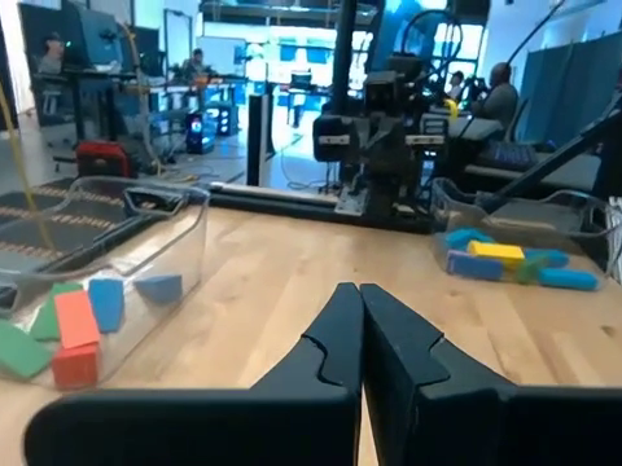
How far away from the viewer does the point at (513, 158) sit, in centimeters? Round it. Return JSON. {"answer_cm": 117}
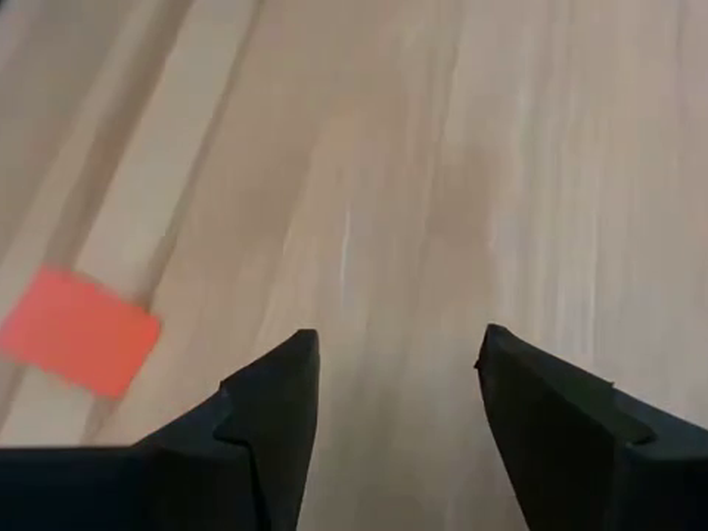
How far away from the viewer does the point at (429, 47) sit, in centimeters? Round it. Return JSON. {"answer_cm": 18}
